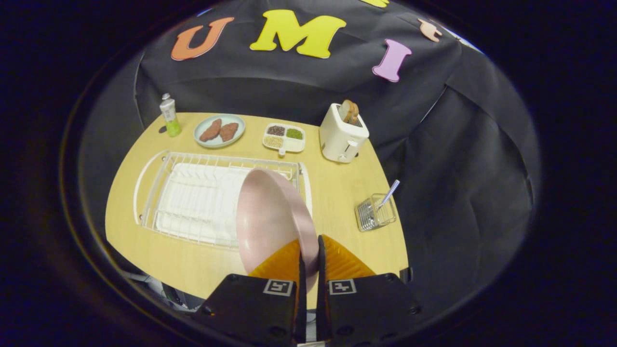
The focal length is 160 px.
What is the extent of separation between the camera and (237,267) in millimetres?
269

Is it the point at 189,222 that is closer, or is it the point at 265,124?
the point at 189,222

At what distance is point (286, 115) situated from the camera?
0.731 meters

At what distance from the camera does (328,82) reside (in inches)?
23.35

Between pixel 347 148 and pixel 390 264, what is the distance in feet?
1.606

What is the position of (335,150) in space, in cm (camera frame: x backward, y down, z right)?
(-54.9, -11.4, 8.1)

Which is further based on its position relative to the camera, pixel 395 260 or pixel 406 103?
pixel 406 103

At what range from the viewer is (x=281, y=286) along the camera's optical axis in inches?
2.40

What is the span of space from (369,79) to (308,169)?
60.2 cm

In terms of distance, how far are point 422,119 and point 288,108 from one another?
2.821 feet

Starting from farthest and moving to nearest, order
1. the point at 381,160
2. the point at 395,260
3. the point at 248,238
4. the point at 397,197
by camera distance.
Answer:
the point at 381,160
the point at 397,197
the point at 395,260
the point at 248,238

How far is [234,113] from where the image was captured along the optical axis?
669 mm

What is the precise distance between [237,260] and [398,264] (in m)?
0.495

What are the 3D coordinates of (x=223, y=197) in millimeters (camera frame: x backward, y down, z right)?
(-360, 61, -235)

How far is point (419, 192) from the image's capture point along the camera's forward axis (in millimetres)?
796

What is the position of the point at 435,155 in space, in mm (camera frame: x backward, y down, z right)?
(-690, -148, 725)

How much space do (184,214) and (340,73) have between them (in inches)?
33.37

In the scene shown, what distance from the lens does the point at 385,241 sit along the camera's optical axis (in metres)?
0.441

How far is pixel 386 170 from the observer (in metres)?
1.100

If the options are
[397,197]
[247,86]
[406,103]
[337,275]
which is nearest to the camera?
[337,275]

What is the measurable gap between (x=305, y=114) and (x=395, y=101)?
52.6cm

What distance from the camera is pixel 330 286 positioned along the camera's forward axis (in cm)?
6.2
